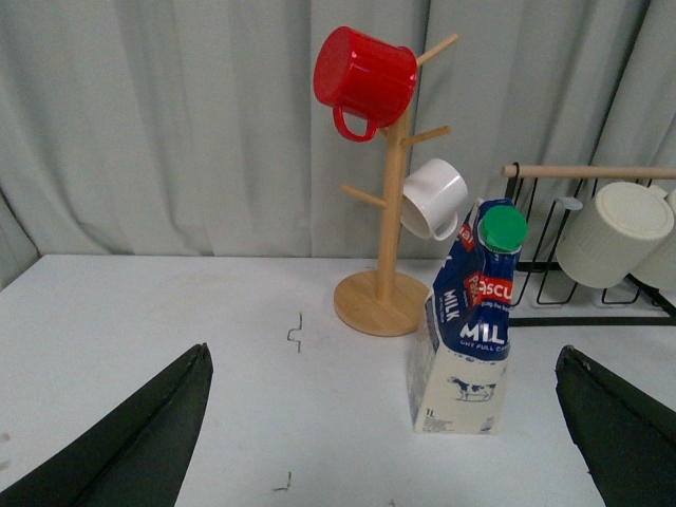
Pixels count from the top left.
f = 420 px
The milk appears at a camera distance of 295 mm.
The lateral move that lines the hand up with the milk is 82 mm right.
